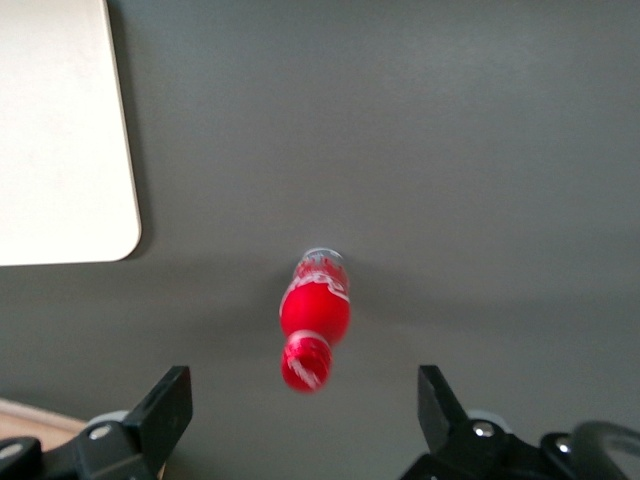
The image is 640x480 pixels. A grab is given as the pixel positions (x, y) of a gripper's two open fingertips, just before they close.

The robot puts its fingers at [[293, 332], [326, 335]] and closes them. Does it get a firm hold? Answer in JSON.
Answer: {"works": false, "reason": "too_narrow"}

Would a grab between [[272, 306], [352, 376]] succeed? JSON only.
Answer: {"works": true}

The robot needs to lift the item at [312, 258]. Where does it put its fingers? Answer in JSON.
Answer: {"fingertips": [[269, 329], [350, 338]]}

